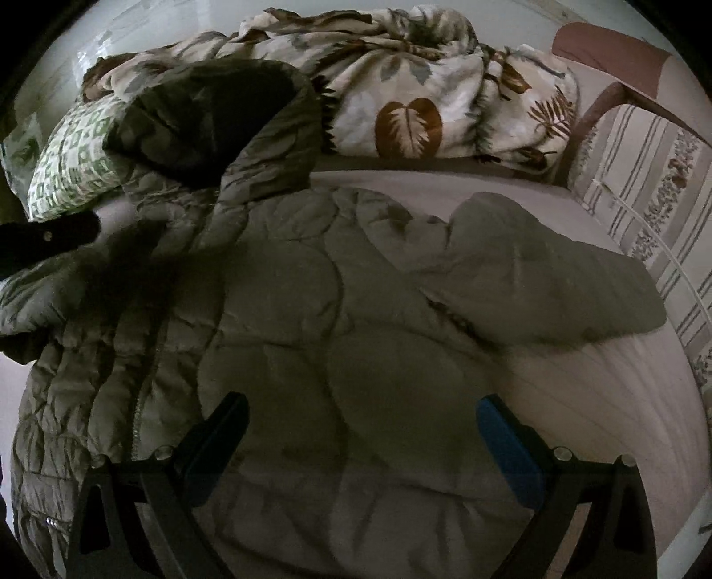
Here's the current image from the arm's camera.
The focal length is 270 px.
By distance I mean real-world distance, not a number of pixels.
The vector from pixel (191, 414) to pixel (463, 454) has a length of 17 cm.
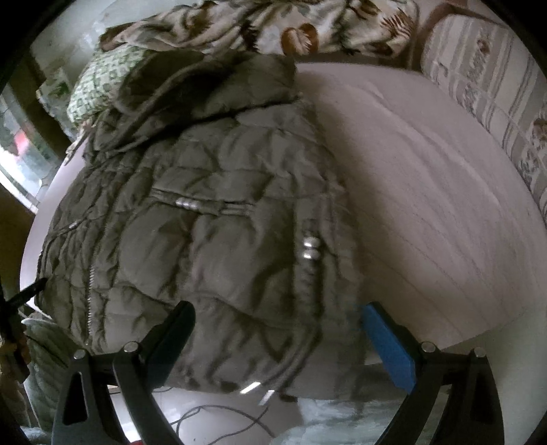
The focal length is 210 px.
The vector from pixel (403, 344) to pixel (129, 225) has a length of 25 cm.
